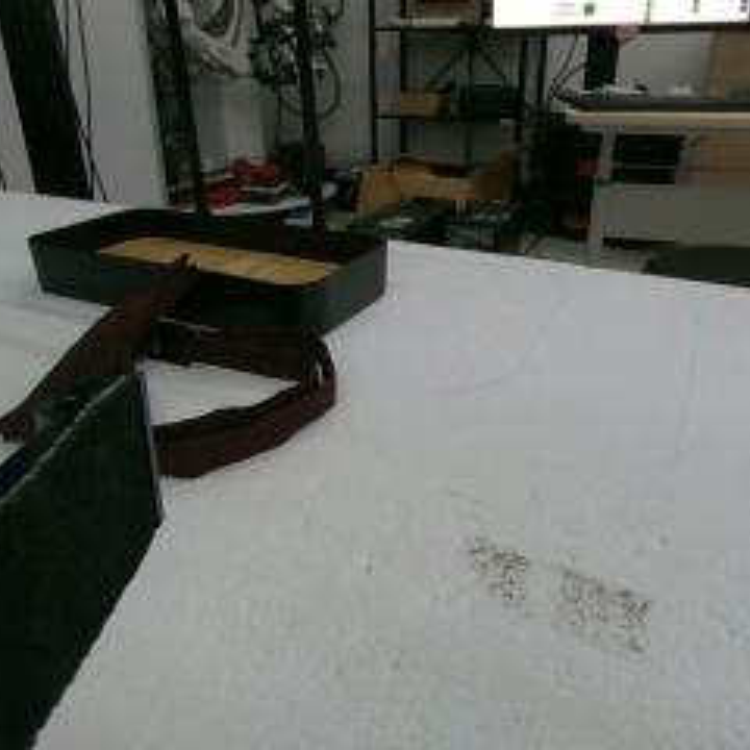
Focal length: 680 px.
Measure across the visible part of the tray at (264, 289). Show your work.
True size: about 20.2 cm
Edge pixels: (31, 254), (383, 285)
Size in pixels = sqrt((383 - 31)^2 + (285 - 254)^2) = 353 px
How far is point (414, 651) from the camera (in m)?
0.16
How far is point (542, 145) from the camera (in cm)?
269.4
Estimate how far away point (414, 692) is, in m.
0.15
